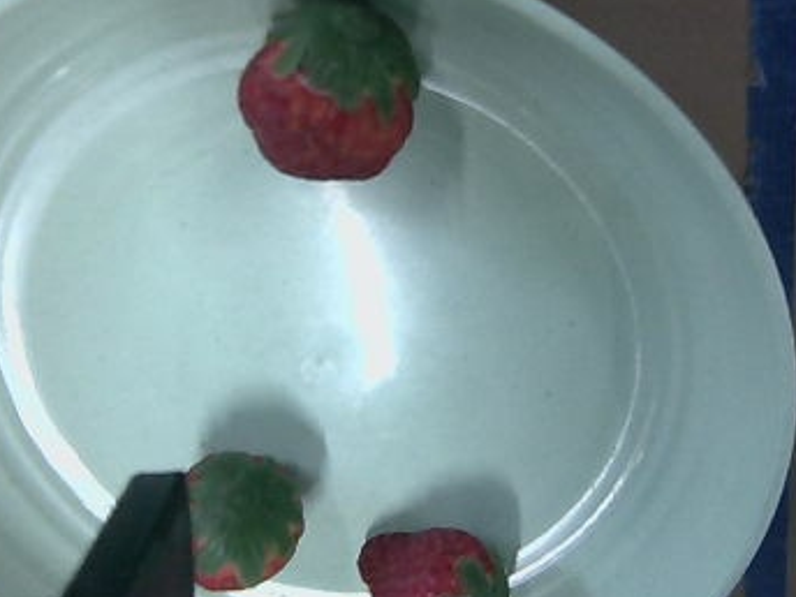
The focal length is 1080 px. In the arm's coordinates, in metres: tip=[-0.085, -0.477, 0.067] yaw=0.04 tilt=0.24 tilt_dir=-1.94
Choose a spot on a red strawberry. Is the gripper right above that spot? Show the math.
Red strawberry: pixel (440, 588)
Spot straight below the gripper: (525, 281)
Gap right in the picture: about -0.018 m
Gap up in the picture: about -0.072 m
Picture right, in the arm's axes = (cos(yaw), sin(yaw)) = (cos(0.04), sin(0.04)) = (0.999, 0.040)
Picture up, in the arm's axes = (-sin(yaw), cos(yaw)) = (-0.040, 0.999)
Move = gap right * picture right + gap up * picture up = -0.018 * (0.999, 0.040) + (-0.072) * (-0.040, 0.999) = (-0.015, -0.073) m
New position = tip + move = (-0.085, -0.477) + (-0.015, -0.073) = (-0.100, -0.550) m
Length of the move = sqrt((-0.015)^2 + (-0.073)^2) = 0.075 m
Lined up (within 0.02 m)? 0.075 >= 0.02, so no
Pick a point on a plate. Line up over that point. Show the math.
Plate: pixel (517, 338)
Spot straight below the gripper: (525, 281)
Gap right in the picture: about -0.002 m
Gap up in the picture: about -0.014 m
Picture right, in the arm's axes = (cos(yaw), sin(yaw)) = (cos(0.04), sin(0.04)) = (0.999, 0.040)
Picture up, in the arm's axes = (-sin(yaw), cos(yaw)) = (-0.040, 0.999)
Move = gap right * picture right + gap up * picture up = -0.002 * (0.999, 0.040) + (-0.014) * (-0.040, 0.999) = (-0.001, -0.014) m
New position = tip + move = (-0.085, -0.477) + (-0.001, -0.014) = (-0.086, -0.491) m
Length of the move = sqrt((-0.001)^2 + (-0.014)^2) = 0.014 m
Lined up before moving (within 0.02 m)? 0.014 < 0.02, so yes
